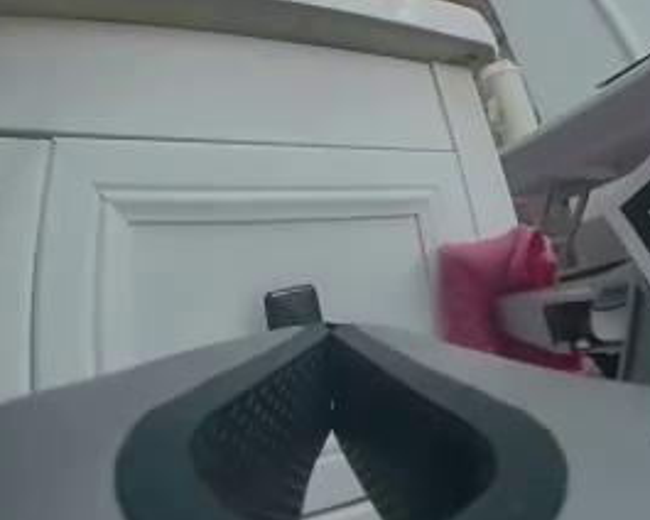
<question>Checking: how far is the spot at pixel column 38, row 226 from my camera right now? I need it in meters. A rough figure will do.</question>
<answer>0.18 meters</answer>
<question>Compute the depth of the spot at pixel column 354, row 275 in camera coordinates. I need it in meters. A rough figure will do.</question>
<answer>0.24 meters</answer>
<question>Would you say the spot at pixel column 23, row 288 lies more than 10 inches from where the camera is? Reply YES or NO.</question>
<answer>NO</answer>
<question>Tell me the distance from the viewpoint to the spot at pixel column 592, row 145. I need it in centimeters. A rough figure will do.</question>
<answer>49 centimeters</answer>
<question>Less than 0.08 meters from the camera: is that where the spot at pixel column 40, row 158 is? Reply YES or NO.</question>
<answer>NO</answer>
